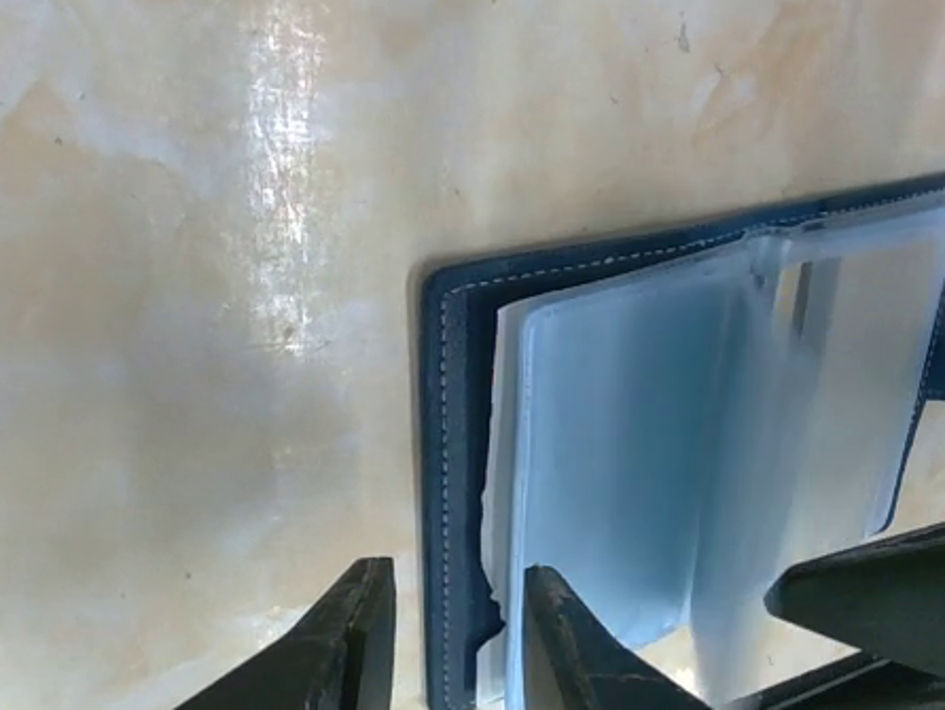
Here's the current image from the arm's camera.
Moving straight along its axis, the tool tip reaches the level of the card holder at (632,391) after 5.3 centimeters.
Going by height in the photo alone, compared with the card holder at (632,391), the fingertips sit lower.
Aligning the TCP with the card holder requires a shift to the right.
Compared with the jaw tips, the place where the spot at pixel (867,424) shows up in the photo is higher.
